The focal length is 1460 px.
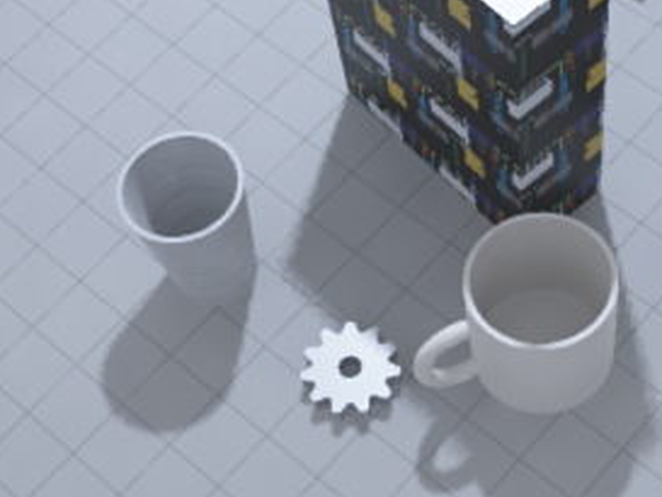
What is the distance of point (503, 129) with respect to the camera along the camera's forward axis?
30.07 inches

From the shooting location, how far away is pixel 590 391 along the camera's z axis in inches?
31.58

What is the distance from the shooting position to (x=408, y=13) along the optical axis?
769 millimetres

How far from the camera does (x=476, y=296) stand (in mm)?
800

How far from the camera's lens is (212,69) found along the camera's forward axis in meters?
0.96
